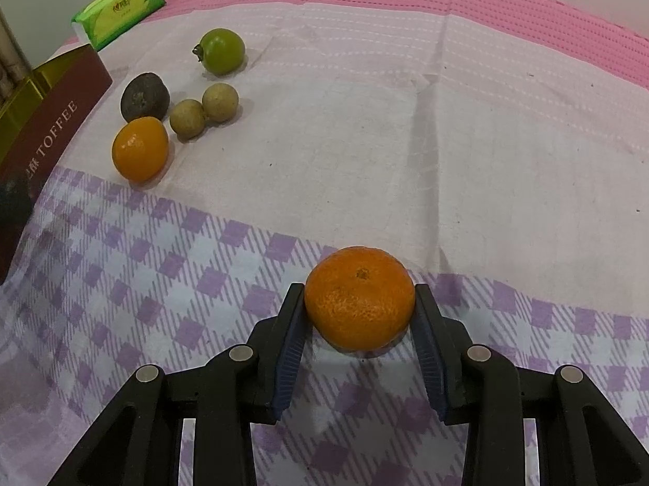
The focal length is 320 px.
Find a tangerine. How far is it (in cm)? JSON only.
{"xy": [360, 298], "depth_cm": 10.0}
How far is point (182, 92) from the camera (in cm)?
21.0
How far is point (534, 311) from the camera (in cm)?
12.1
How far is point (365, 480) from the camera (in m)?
0.089
